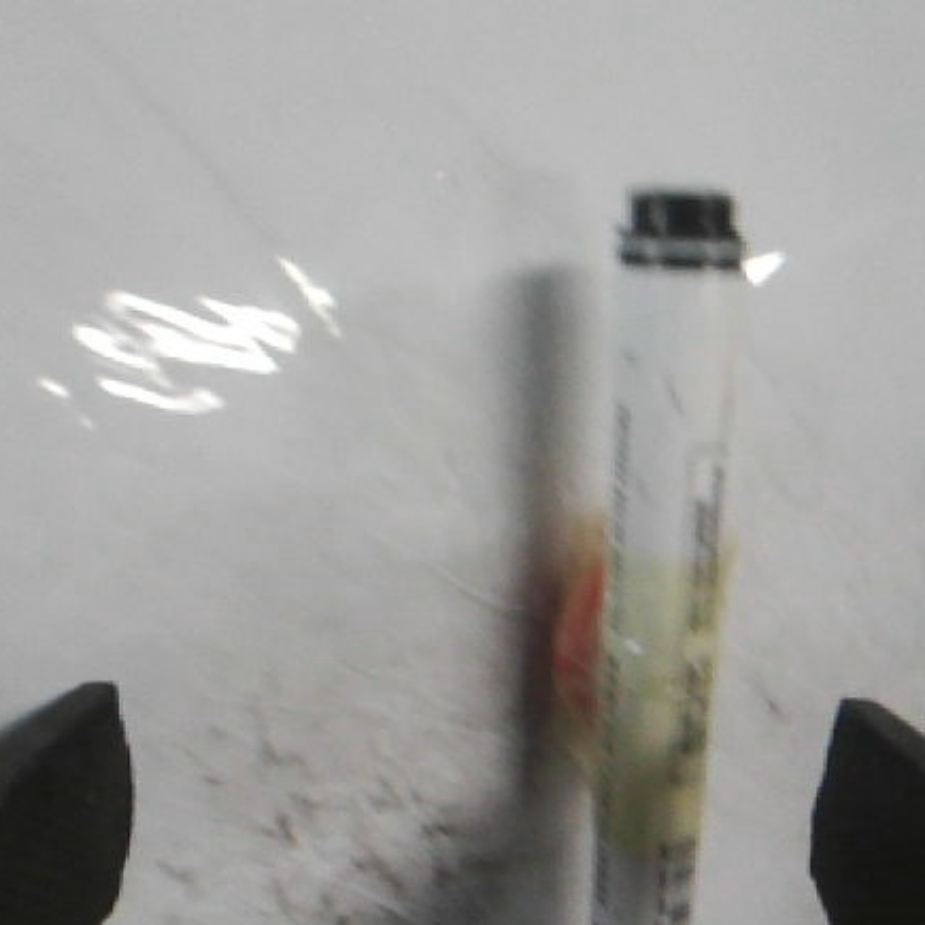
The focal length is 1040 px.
Query: what's the in-plane offset to the marker at pixel 679,298 from the tool tip's line
In centimeters, please.
Result: Roughly 2 cm right and 5 cm up.
Query: Checking: how far is the marker at pixel 679,298 from my camera right now? In centimeters, please.
Result: I'd estimate 12 cm.
